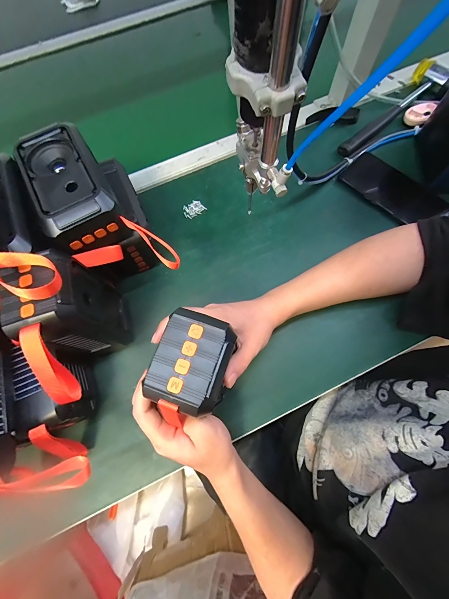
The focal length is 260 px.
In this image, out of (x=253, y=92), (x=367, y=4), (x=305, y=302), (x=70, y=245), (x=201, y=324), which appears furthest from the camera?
(x=367, y=4)

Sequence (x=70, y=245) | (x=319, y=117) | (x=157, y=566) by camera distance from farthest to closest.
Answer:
(x=157, y=566) > (x=319, y=117) > (x=70, y=245)

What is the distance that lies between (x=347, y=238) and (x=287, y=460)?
1.224ft

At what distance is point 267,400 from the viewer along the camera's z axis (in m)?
0.328

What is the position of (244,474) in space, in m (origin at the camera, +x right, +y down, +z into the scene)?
(0.022, 0.194, 0.286)

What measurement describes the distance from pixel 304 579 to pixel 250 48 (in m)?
0.490

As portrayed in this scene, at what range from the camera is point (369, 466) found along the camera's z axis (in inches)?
12.76

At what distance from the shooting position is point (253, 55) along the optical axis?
14.4cm

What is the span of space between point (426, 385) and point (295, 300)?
0.166 meters

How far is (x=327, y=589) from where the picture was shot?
263 millimetres

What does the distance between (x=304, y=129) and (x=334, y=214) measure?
197 mm

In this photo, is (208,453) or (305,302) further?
(305,302)

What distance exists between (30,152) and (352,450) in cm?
53.1

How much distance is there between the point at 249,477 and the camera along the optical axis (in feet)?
0.980

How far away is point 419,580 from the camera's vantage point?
0.633 ft

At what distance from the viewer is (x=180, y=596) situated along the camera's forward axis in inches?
20.65

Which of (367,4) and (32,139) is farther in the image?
(367,4)

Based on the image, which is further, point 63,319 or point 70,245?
point 70,245

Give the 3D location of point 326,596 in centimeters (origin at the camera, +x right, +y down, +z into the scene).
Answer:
(10.2, 29.8, 25.9)

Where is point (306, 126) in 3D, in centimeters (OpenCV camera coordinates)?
(15.0, -31.7, 47.3)

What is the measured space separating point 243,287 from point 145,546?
96.8cm

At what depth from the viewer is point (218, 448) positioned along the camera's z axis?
24.5 centimetres

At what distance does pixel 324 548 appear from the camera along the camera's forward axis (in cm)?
31.9
